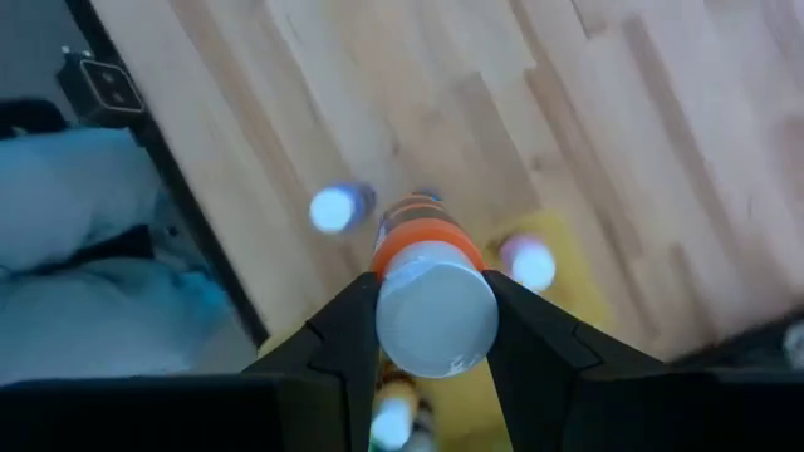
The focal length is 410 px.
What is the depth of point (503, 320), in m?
0.090
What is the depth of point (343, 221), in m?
0.264
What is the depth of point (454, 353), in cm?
9.1
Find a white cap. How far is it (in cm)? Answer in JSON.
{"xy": [333, 206], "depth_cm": 26.3}
